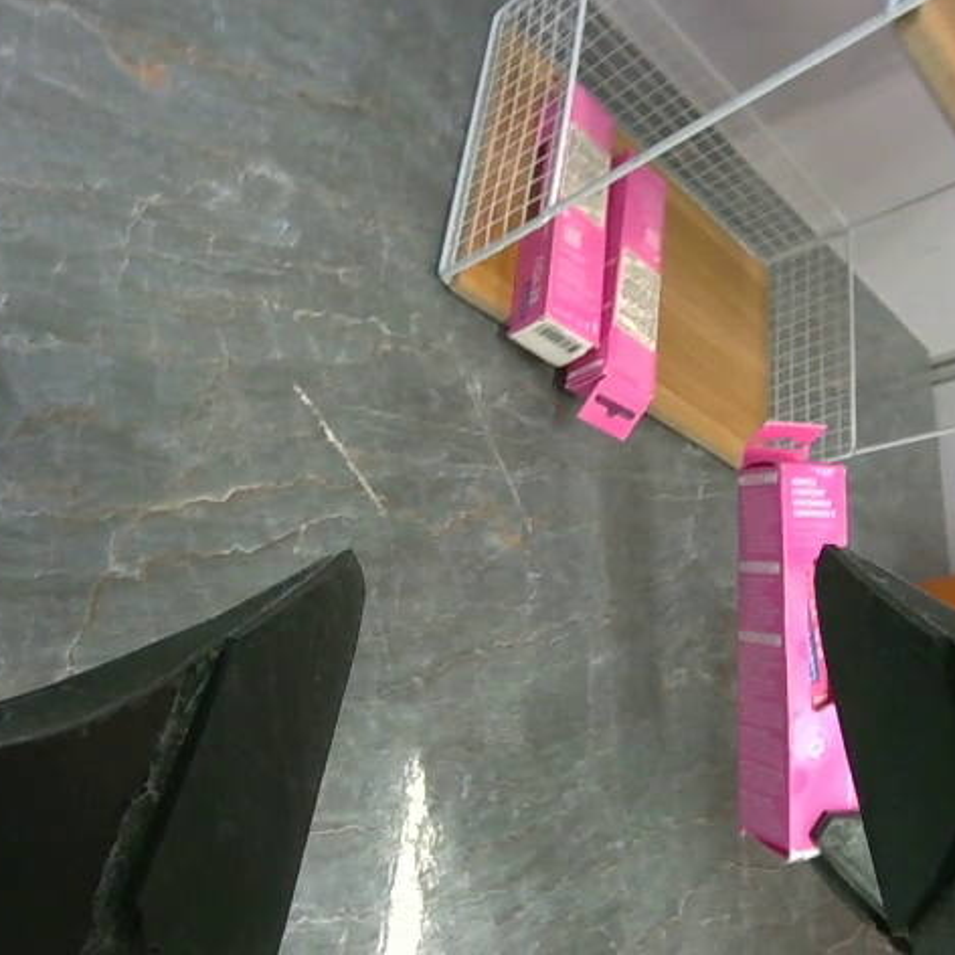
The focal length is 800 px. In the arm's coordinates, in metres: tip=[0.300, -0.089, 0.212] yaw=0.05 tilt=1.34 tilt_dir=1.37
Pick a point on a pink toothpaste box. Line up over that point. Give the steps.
Pink toothpaste box: at (794, 771)
Spot straight below the gripper: (174, 662)
Offset right in the picture ≈ 0.199 m
Offset up in the picture ≈ -0.037 m
Picture right, in the arm's axes = (cos(yaw), sin(yaw)) = (cos(0.05), sin(0.05)) = (0.999, 0.050)
Picture up, in the arm's axes = (-sin(yaw), cos(yaw)) = (-0.050, 0.999)
Move = offset right × picture right + offset up × picture up = 0.199 × (0.999, 0.050) + (-0.037) × (-0.050, 0.999) = (0.201, -0.027) m
Goal = tip + move = (0.300, -0.089) + (0.201, -0.027) = (0.501, -0.116) m
Length of the move = √(0.201² + (-0.027)²) = 0.203 m
Lined up to begin with (within 0.02 m)? 0.203 ≥ 0.02, so no
